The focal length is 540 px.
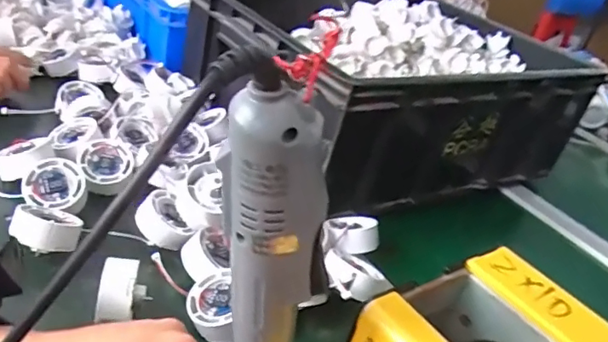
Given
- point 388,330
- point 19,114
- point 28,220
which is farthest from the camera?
point 19,114

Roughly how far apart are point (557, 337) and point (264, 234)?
0.177 metres

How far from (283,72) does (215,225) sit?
0.949 ft

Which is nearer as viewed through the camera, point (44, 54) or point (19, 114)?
point (19, 114)

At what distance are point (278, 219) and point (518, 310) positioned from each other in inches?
6.51

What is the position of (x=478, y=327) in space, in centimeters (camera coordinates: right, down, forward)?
(10.1, 9.1, 32.3)

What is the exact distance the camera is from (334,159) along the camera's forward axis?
53.8 cm

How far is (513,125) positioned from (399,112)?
234 mm

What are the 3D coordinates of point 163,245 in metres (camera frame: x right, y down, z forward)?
(-0.127, 0.067, 0.474)

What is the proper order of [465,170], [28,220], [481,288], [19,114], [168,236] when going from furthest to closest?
1. [465,170]
2. [19,114]
3. [168,236]
4. [28,220]
5. [481,288]

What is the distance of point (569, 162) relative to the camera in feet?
3.591

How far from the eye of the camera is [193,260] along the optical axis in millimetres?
445

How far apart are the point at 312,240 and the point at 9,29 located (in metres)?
0.726

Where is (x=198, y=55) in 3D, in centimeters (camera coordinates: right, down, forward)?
(-14.7, -16.1, 74.0)

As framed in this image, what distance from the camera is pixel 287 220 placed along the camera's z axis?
0.714 ft

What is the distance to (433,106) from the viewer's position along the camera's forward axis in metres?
0.566

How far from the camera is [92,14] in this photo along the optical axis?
93.3 cm

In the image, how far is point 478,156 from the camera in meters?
0.694

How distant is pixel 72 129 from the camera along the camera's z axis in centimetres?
56.7

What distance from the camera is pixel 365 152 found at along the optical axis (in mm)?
553

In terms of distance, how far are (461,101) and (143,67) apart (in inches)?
17.43

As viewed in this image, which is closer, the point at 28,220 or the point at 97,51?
the point at 28,220

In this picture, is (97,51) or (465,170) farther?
(97,51)
